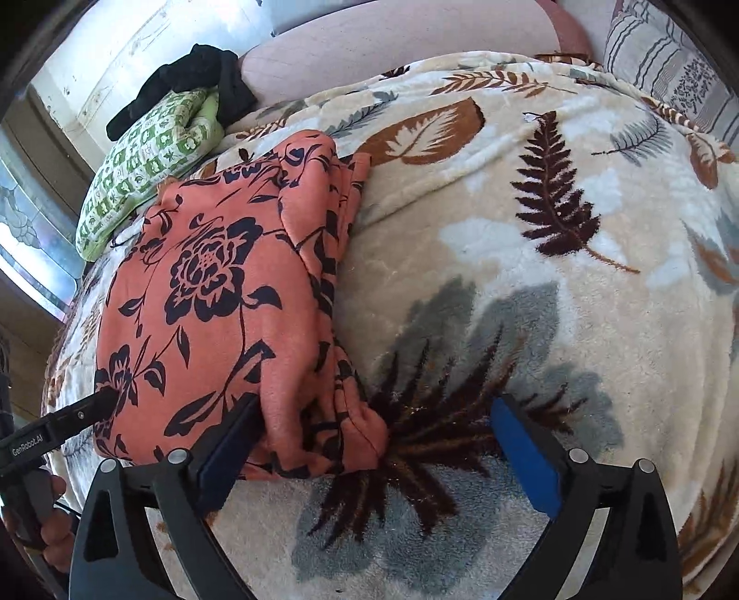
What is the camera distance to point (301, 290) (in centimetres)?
11.1

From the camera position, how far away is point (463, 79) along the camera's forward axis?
286 mm

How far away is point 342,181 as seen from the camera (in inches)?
7.33

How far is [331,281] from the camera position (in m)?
0.134

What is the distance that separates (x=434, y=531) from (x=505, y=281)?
0.391 ft

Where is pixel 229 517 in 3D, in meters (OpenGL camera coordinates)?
(-0.074, -0.105, -0.103)

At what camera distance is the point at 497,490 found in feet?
0.280

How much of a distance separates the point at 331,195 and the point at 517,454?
6.23 inches

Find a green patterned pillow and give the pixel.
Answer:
(142, 161)

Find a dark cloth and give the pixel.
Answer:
(184,78)

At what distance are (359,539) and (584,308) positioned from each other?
0.474 ft

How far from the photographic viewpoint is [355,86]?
37.2 cm

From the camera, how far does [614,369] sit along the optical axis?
8.9 cm

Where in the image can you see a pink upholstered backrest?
(393, 41)

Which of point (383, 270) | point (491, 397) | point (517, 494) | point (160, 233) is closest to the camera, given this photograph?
point (517, 494)

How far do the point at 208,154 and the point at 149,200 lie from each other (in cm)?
16.8

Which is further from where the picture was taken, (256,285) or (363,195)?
(363,195)

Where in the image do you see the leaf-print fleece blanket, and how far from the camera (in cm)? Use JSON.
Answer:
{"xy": [530, 230], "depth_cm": 14.2}

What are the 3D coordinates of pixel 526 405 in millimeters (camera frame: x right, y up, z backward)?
(62, -37, -99)

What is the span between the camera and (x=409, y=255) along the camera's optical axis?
0.162 m

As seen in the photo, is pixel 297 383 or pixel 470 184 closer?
pixel 297 383
